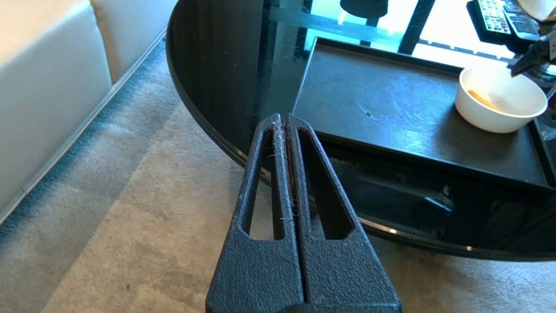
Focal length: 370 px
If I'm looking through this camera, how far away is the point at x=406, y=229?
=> Roughly 44.3 cm from the viewpoint.
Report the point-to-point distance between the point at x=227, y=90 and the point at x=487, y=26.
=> Best guess: 57.4 cm.
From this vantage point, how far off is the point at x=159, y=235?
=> The camera is 86.9 cm from the point at x=159, y=235.
